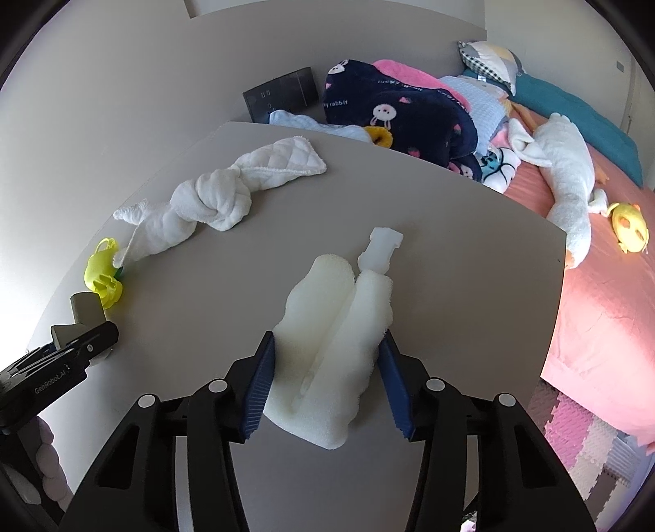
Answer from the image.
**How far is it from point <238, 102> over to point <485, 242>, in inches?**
17.2 inches

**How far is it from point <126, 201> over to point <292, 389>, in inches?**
15.1 inches

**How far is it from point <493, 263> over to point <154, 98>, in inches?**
17.9 inches

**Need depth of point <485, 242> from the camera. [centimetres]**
14.8 centimetres

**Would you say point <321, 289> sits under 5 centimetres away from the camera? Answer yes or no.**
no

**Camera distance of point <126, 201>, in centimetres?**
28.3 centimetres

